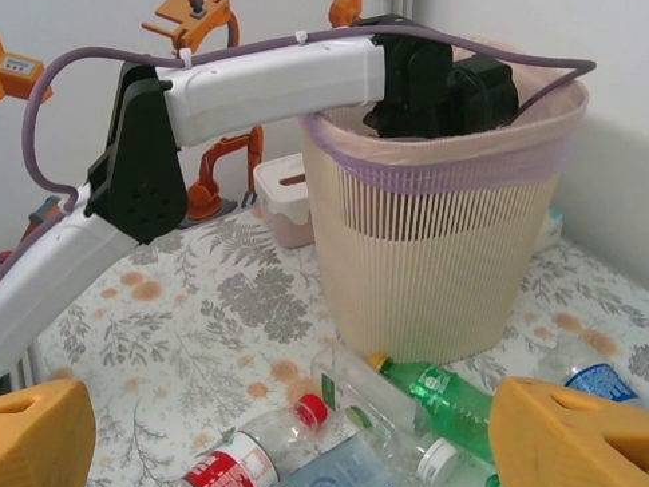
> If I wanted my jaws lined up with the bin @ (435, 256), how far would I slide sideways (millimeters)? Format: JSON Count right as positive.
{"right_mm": 134}
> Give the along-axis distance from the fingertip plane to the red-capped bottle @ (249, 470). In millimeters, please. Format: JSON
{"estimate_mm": 235}
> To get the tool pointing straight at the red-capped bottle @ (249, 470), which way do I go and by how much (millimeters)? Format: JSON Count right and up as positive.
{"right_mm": -34, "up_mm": -323}
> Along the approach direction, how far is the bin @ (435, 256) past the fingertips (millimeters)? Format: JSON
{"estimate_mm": 348}
